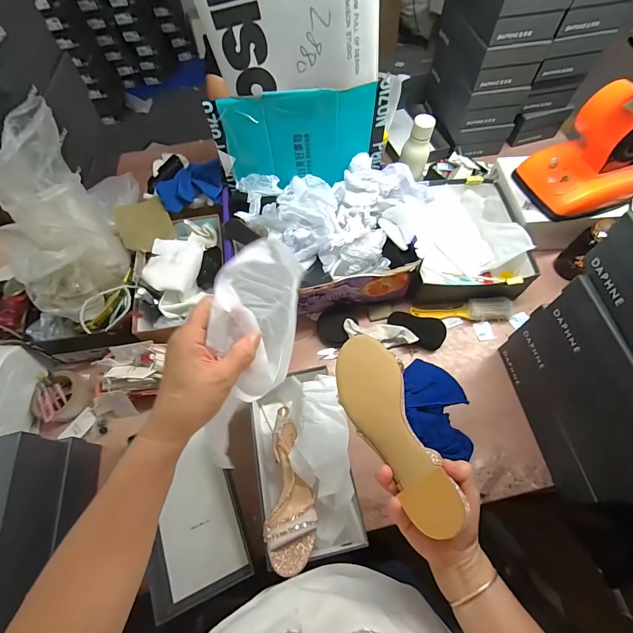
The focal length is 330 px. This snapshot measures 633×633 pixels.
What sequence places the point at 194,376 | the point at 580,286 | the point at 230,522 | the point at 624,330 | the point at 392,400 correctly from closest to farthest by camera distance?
the point at 194,376
the point at 392,400
the point at 624,330
the point at 580,286
the point at 230,522

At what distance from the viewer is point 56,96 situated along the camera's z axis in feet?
2.59

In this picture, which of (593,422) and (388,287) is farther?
(388,287)

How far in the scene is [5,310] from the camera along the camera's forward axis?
0.80 m

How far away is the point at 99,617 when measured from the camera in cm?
26.3

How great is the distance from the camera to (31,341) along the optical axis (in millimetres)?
665

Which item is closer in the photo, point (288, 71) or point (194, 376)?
point (194, 376)

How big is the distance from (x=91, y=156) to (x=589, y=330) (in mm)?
1255

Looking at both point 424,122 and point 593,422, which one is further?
point 424,122

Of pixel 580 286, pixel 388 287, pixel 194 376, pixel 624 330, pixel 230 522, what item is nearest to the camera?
pixel 194 376

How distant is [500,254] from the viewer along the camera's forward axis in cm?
75.2

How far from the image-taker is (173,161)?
33.23 inches

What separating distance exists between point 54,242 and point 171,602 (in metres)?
0.67

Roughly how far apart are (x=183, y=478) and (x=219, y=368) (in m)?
0.45

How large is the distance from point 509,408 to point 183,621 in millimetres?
674

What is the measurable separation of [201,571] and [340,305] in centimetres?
55.7

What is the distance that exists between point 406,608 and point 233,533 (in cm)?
32.2

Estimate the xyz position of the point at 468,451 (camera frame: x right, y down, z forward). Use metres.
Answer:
(0.288, 0.255, 0.623)

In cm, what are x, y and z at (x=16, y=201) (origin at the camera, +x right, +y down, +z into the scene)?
(-53.8, -20.7, 59.0)

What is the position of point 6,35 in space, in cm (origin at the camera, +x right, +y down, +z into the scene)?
(-60.9, -55.2, 64.5)

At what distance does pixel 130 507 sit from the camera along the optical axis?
26.7 centimetres

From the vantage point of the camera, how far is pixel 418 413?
2.105ft

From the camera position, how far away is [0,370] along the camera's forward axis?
2.015ft
